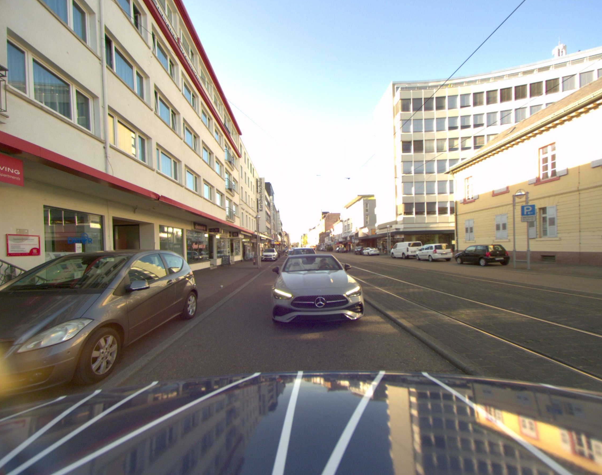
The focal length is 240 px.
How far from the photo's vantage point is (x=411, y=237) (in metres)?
44.1

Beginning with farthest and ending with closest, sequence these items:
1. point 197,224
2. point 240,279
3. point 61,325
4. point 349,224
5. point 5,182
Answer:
1. point 349,224
2. point 197,224
3. point 240,279
4. point 5,182
5. point 61,325

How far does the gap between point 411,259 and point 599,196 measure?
15.5 metres

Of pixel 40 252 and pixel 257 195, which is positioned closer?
pixel 40 252

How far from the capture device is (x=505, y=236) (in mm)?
19086

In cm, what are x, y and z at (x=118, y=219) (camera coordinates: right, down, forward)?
(-676, -64, 903)

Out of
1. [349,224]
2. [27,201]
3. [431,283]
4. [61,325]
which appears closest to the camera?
[61,325]

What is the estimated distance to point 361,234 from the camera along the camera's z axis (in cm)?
6201

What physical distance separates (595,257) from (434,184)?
2636cm

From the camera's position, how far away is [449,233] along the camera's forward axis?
122 ft

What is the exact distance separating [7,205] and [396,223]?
1591 inches

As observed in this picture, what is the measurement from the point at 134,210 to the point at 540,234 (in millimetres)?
23890

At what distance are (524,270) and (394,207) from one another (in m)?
27.5

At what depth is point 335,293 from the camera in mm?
4440

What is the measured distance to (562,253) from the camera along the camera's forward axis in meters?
14.9

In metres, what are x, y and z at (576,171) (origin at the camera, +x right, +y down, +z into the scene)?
(16.11, -3.82, 14.37)

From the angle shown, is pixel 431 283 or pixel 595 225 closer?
pixel 431 283

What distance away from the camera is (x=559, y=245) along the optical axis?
49.7 feet

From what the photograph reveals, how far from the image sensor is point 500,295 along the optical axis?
23.5ft

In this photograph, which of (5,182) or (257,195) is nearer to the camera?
(5,182)

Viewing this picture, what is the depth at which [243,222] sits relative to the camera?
3194 cm

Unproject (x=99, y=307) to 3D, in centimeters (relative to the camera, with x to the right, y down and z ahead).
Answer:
(-253, 89, 300)

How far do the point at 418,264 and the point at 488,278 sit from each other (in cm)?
981
